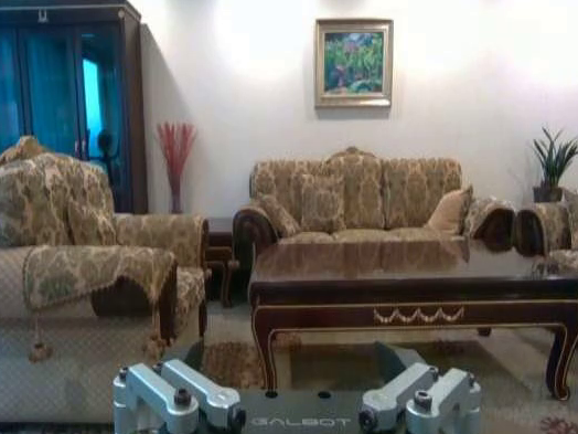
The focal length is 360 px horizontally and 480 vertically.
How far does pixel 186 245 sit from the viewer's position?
7.589 feet

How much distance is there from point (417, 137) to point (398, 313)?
2.330 m

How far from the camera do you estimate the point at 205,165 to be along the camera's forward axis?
3726 mm

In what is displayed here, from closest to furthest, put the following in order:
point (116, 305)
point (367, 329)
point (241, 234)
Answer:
point (116, 305), point (367, 329), point (241, 234)

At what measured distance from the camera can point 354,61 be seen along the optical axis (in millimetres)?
3686

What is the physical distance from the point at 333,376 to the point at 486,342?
3.726 ft

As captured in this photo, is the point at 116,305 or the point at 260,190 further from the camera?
the point at 260,190

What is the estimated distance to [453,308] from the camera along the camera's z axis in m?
1.795

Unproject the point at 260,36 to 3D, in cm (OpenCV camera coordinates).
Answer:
(-29.2, -137.2, 364.6)

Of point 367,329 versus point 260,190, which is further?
point 260,190

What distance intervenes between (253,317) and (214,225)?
1.570m

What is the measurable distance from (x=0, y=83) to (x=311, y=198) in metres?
3.031

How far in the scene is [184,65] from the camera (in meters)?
3.647

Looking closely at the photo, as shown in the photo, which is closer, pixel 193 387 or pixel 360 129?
pixel 193 387

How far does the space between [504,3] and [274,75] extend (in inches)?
92.31

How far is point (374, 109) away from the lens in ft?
12.246

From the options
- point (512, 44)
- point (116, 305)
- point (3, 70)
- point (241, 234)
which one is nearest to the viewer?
point (116, 305)

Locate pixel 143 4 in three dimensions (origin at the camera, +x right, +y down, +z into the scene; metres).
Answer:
(-1.482, -1.620, 3.595)

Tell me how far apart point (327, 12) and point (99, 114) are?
2.354 metres

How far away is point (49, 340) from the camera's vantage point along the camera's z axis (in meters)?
1.547

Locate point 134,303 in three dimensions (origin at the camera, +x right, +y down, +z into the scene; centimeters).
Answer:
(-63.4, 26.2, 141.9)

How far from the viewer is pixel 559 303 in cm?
179.8

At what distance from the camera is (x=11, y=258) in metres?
1.448
